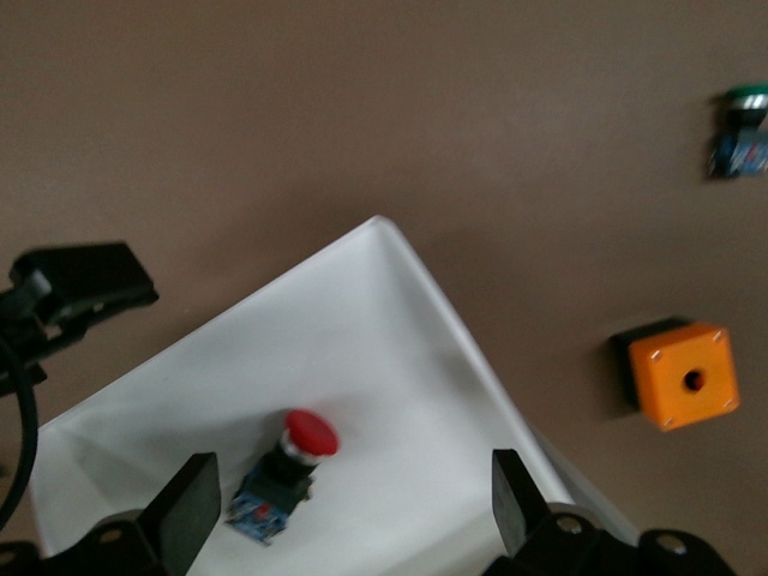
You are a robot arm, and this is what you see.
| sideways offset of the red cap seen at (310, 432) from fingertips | Left by 3.7 cm |
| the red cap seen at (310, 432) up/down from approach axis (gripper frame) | Down by 4.8 cm |
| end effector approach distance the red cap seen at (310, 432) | 13.2 cm |
